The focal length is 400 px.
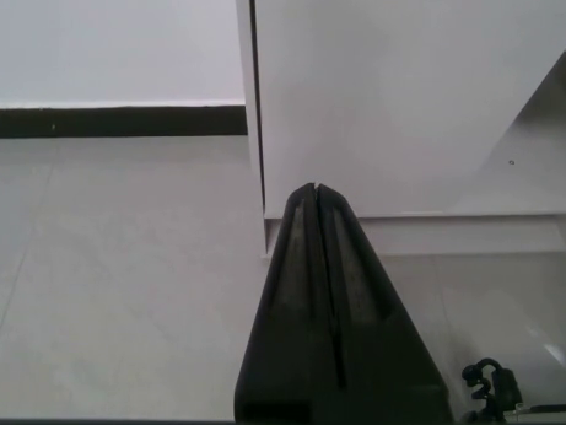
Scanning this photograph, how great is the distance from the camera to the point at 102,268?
66.0 cm

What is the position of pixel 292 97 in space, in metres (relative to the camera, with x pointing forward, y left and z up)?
(0.370, -0.008, 0.107)

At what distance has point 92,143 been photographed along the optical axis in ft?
2.561

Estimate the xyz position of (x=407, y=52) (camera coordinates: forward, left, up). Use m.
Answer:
(0.335, -0.104, 0.135)

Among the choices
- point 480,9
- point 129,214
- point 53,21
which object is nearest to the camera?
point 480,9

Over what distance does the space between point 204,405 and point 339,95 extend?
1.514 ft

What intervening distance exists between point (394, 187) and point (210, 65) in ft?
1.260

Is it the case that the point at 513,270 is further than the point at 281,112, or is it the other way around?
the point at 513,270

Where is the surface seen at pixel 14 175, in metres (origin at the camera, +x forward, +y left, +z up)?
(0.741, 0.510, 0.071)

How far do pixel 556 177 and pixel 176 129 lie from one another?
656mm

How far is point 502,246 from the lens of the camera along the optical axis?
0.694 m

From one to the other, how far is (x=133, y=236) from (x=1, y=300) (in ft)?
0.732

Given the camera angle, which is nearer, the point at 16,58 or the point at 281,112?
the point at 281,112

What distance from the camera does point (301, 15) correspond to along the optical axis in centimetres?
30.3

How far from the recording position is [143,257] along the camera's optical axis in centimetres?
67.3

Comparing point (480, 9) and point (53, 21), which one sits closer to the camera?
point (480, 9)

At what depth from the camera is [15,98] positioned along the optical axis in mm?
712

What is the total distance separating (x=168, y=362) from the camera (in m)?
0.590

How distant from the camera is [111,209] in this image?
2.342 feet

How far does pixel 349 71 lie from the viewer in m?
0.350

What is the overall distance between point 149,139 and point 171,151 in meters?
0.056

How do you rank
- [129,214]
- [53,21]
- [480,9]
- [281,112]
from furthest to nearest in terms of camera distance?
[129,214]
[53,21]
[281,112]
[480,9]

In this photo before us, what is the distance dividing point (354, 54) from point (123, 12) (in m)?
0.430
